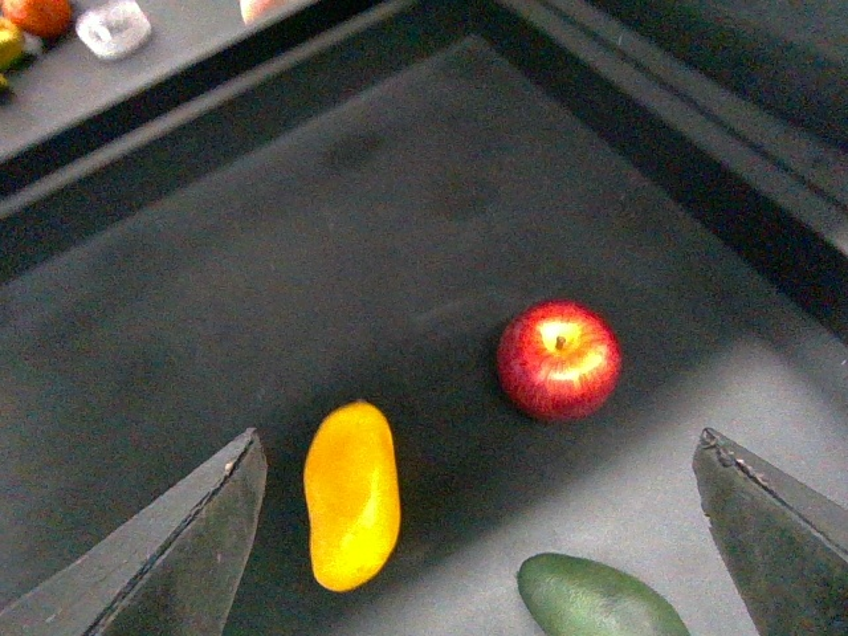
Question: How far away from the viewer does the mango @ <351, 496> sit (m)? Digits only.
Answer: 0.332

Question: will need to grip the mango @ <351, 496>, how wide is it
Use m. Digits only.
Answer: 0.061

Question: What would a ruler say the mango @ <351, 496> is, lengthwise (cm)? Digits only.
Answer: 11.5

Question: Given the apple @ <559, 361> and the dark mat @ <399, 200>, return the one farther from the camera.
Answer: dark mat

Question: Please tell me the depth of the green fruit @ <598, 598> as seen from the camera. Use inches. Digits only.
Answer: 11.0

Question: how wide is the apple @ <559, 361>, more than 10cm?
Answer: no

